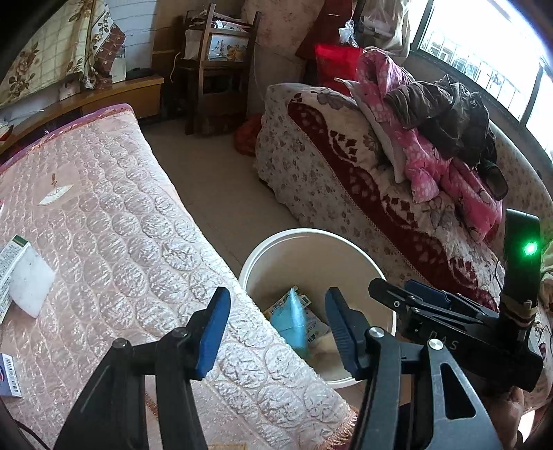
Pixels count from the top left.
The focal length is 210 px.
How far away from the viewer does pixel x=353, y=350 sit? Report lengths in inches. It's roughly 2.8 in from the lens.
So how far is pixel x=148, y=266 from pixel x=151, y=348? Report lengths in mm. Roughly 126 mm in a straight line.
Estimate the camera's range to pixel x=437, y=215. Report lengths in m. Around 0.461 m.
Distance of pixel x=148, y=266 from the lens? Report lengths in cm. Somewhere near 17.1 cm.
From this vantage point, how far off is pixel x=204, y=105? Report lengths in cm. I'd estimate 103.3 cm.
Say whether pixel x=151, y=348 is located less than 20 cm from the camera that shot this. yes
